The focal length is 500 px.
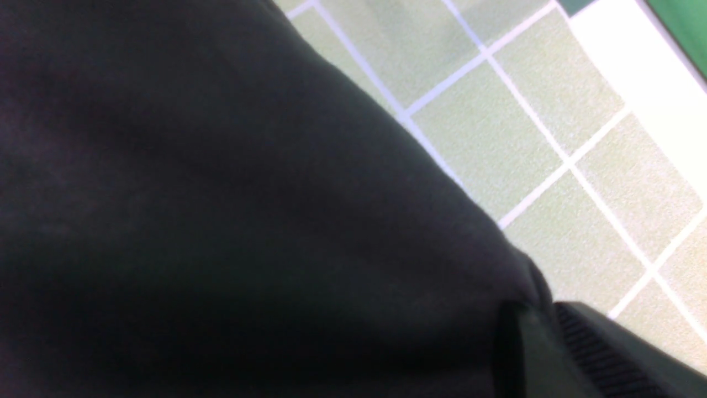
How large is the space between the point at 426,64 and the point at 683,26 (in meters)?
0.111

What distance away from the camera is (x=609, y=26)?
193mm

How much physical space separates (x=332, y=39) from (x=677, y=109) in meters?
0.135

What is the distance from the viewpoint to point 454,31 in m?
0.175

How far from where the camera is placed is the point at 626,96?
0.616ft

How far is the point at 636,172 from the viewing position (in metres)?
0.181

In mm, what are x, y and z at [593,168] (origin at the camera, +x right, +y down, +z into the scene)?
(81, -14, 177)

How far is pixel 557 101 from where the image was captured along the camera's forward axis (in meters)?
0.179

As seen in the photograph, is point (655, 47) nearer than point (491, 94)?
No

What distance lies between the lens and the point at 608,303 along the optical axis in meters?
0.167

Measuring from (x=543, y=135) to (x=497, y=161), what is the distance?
2.1 centimetres

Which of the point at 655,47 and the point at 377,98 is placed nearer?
the point at 377,98

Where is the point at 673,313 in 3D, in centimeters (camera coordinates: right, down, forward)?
(10.6, 3.6, 17.2)

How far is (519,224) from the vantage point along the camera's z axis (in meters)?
0.165

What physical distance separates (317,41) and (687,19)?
0.481ft

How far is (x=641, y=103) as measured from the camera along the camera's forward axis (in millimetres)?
189

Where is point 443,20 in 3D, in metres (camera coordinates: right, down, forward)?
(0.028, -0.065, 0.174)

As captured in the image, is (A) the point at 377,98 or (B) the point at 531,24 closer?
(A) the point at 377,98

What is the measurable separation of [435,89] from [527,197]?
4.8 centimetres

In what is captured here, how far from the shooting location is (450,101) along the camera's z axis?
6.63 inches
